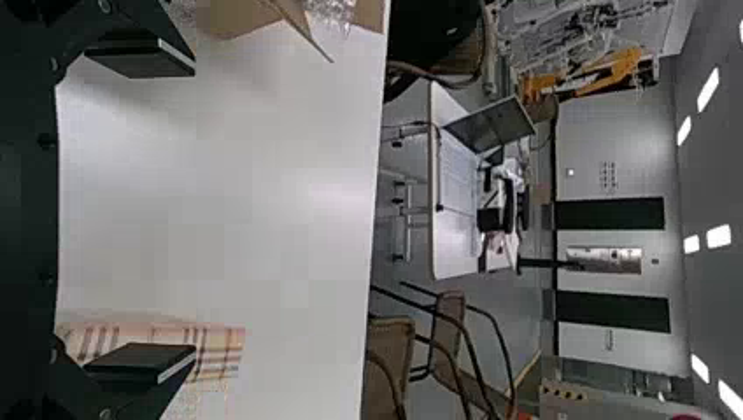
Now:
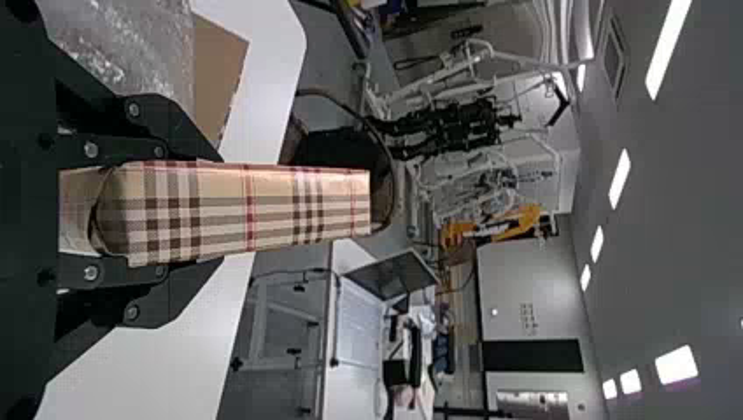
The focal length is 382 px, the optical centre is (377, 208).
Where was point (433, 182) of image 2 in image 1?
[513, 31]
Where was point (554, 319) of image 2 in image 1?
[639, 177]
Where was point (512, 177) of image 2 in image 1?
[613, 14]
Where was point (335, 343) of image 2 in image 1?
[439, 190]
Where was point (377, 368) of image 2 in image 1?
[472, 215]
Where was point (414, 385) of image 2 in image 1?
[506, 231]
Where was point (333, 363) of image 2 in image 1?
[438, 207]
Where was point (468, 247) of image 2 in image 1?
[551, 103]
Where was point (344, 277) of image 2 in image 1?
[443, 129]
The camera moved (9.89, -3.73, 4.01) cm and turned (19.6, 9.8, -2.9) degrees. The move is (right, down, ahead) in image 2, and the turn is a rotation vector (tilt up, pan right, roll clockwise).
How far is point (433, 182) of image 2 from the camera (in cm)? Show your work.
Same point in image 1: (513, 31)
Lens distortion: small
Corrected for the turn = (513, 31) rotated by (-19.6, -9.8, 2.9) degrees = (439, 182)
Disparity in x = 439 - 433 = 6 px, too small to triangulate
Depth ≈ 513.2 cm
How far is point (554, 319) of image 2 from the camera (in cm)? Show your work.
Same point in image 1: (639, 177)
Lens distortion: small
Corrected for the turn = (639, 177) rotated by (-19.6, -9.8, 2.9) degrees = (557, 318)
Disparity in x = 557 - 554 = 3 px, too small to triangulate
Depth ≈ 908.8 cm
